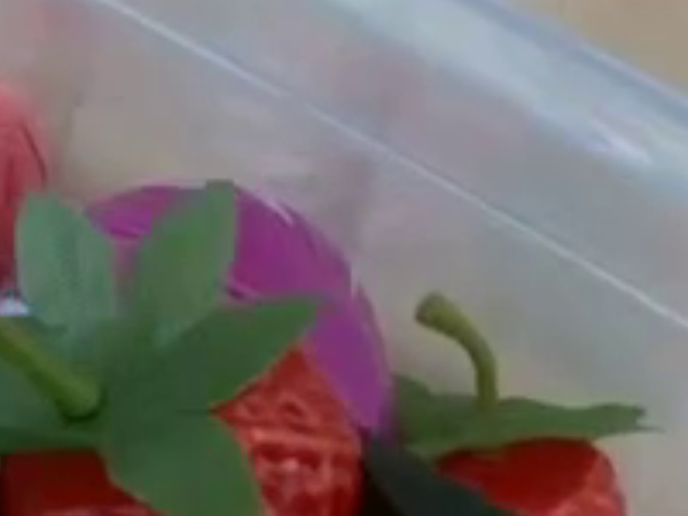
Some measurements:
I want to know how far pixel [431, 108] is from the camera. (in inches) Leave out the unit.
7.0

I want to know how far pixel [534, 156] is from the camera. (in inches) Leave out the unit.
7.1

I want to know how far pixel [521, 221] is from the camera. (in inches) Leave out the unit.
7.0

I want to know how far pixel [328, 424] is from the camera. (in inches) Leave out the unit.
3.7

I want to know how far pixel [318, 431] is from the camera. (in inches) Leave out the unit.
3.7

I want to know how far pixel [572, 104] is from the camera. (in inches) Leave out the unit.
7.1

